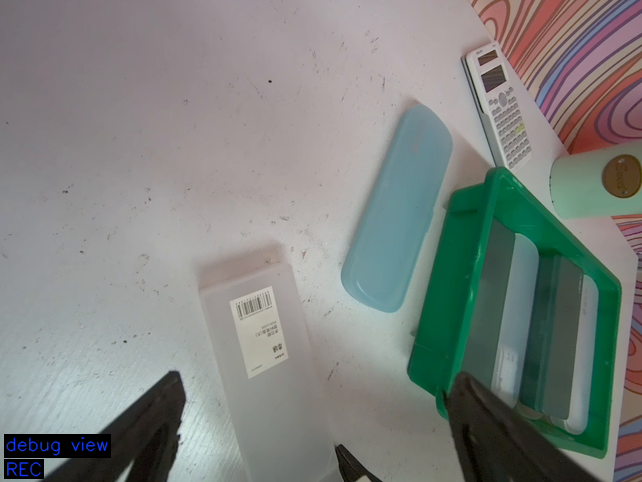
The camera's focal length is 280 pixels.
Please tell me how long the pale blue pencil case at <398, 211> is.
0.219m

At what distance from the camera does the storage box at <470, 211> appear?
0.308m

